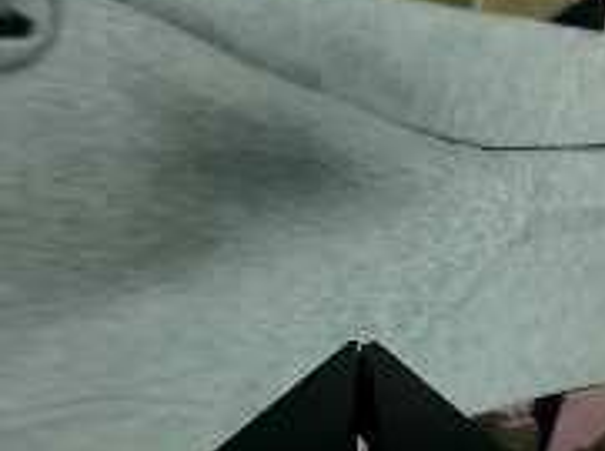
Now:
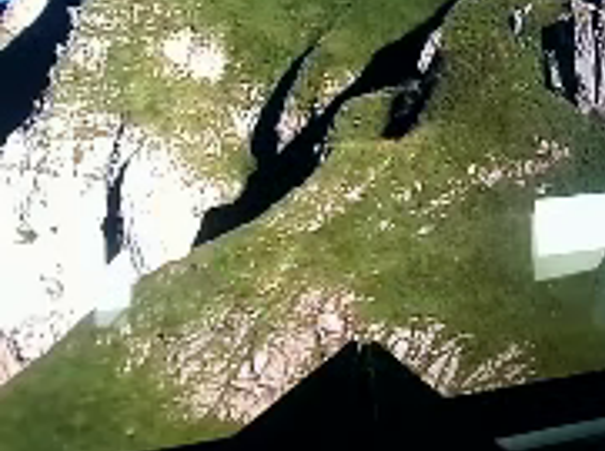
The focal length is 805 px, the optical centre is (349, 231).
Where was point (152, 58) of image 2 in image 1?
out of view
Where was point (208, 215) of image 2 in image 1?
out of view
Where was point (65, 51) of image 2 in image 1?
out of view
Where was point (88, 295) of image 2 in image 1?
out of view
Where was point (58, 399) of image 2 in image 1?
out of view
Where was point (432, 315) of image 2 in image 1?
out of view
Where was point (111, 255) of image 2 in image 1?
out of view
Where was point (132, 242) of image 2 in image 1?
out of view
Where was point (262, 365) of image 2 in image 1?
out of view
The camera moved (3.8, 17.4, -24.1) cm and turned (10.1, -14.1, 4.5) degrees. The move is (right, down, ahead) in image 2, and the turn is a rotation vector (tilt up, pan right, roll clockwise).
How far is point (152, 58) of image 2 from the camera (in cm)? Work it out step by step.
Same point in image 1: out of view, so can't triangulate
Estimated depth: about 47.4 cm
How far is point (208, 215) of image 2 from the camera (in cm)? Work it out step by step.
Same point in image 1: out of view, so can't triangulate
Estimated depth: about 49.5 cm
